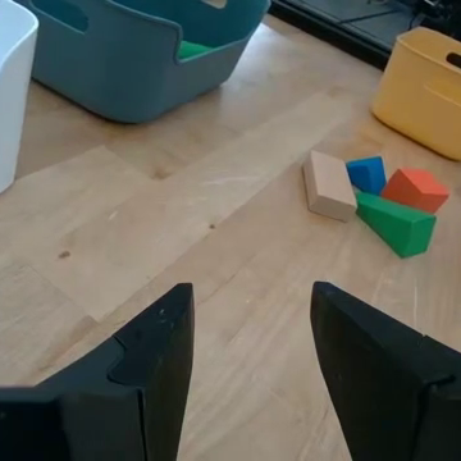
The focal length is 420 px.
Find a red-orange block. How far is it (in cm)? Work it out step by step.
Position in the image: (414, 190)
Edges: (390, 179), (446, 198)
Size in pixels = sqrt((446 - 390)^2 + (198 - 179)^2) = 59 px
Real size: about 4.0 cm
Depth = focal length * real size / size in pixels = 420 * 4.0 / 59 = 28.5 cm
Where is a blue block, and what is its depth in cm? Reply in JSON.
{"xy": [368, 178], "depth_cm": 31.6}
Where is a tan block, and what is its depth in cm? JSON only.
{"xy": [331, 197], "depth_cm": 27.3}
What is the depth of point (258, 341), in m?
0.186
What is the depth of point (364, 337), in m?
0.075
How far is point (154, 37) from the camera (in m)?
0.239
